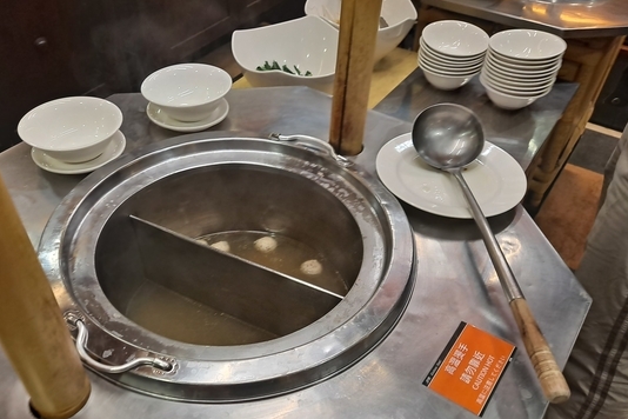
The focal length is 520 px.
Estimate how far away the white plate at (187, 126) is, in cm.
97.6
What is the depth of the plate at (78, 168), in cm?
88.2
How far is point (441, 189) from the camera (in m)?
0.847
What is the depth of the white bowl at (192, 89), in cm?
95.3
